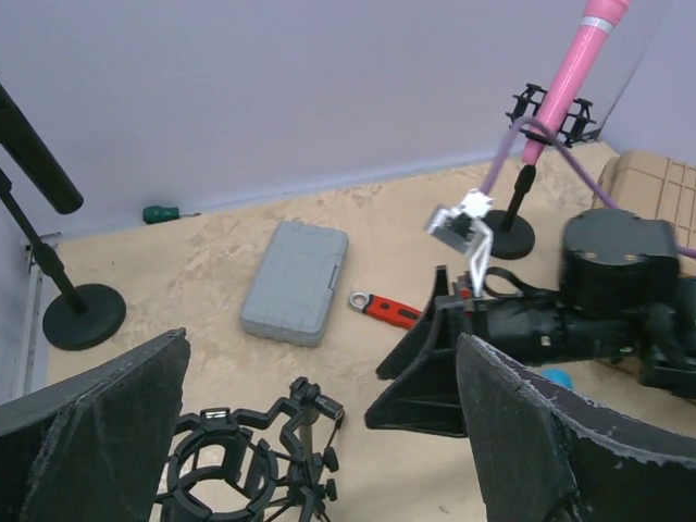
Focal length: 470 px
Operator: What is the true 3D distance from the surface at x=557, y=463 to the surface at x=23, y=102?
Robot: 77.1 centimetres.
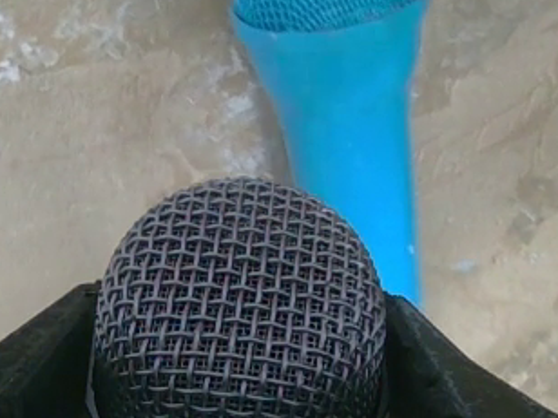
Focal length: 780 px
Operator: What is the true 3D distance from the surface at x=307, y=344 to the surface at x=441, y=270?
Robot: 16.6 centimetres.
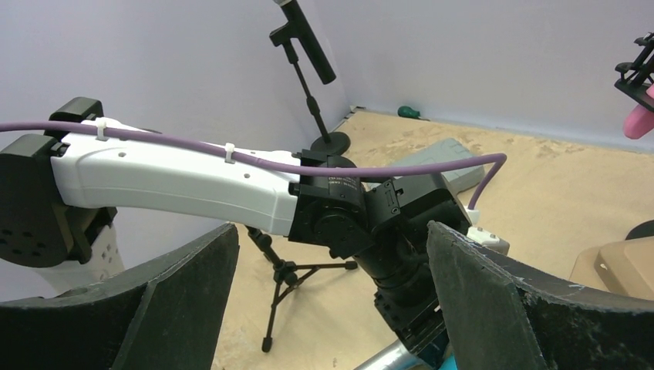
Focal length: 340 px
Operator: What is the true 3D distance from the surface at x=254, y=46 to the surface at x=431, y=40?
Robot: 40.5 centimetres.
